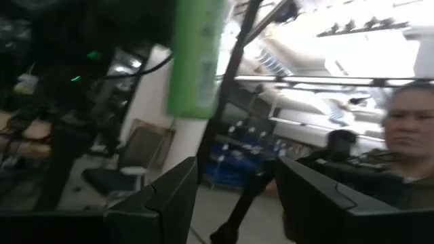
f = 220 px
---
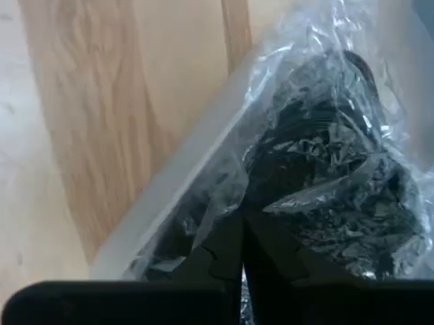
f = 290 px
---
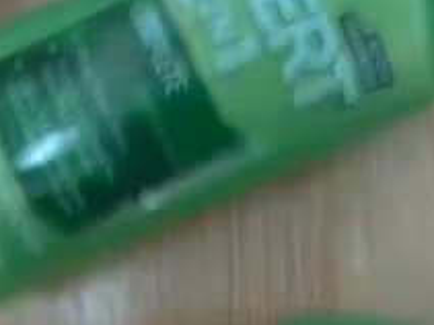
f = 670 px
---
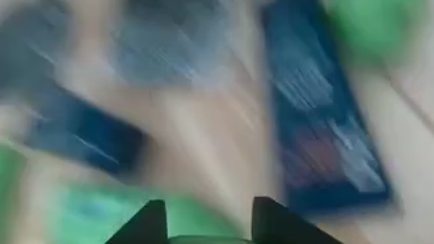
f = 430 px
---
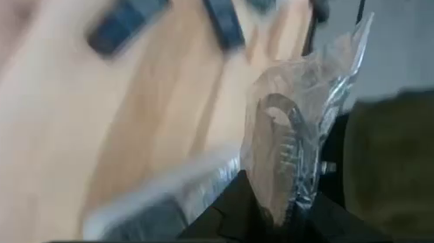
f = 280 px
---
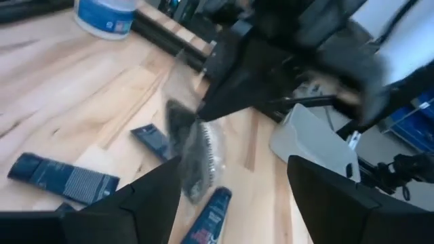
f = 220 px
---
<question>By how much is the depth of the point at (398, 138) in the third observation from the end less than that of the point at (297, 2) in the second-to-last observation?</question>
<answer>0.28m</answer>
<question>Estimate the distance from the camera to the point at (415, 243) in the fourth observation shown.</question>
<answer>0.17m</answer>
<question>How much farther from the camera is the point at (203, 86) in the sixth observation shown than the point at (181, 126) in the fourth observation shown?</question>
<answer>0.31m</answer>
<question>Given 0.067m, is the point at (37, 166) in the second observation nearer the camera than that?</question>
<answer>No</answer>
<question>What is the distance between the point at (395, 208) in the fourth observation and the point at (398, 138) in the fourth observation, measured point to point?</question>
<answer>0.03m</answer>
